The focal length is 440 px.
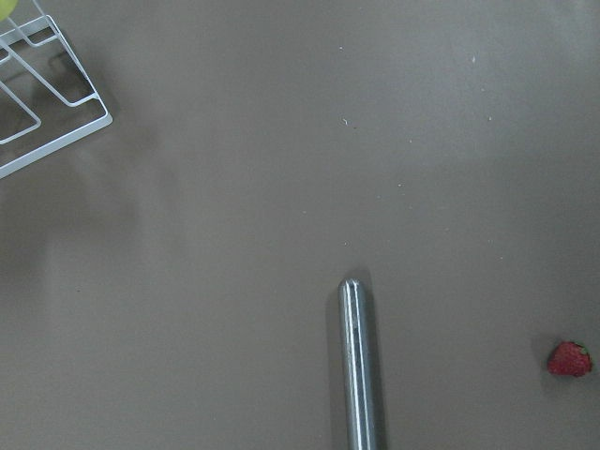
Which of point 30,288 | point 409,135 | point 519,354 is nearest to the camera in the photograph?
point 30,288

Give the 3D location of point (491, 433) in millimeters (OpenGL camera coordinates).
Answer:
(167, -180, -381)

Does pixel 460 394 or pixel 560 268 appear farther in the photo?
pixel 560 268

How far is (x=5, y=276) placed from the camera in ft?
1.23

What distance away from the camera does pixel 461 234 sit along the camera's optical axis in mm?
422

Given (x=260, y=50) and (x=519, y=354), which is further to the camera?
(x=260, y=50)

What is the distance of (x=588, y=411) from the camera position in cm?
39.2

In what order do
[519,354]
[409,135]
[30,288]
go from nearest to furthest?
[30,288], [519,354], [409,135]

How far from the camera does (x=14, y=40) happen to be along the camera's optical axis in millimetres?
424

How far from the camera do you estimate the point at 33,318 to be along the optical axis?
14.54 inches

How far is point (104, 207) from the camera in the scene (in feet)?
1.30

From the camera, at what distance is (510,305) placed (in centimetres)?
40.9

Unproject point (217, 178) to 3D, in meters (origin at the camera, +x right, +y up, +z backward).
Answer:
(-0.078, 0.046, -0.414)

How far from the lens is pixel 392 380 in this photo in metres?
0.38

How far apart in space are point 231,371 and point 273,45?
32.5 cm

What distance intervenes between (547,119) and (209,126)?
0.35 m

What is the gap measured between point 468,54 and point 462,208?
0.18 meters

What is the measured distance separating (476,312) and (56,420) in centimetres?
37.3

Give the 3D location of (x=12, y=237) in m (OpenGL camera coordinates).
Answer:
(-0.254, -0.009, -0.384)

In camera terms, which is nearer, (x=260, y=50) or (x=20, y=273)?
(x=20, y=273)

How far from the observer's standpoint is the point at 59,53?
42.8 centimetres

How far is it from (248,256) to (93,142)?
0.600 feet

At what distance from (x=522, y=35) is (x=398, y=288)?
324 millimetres
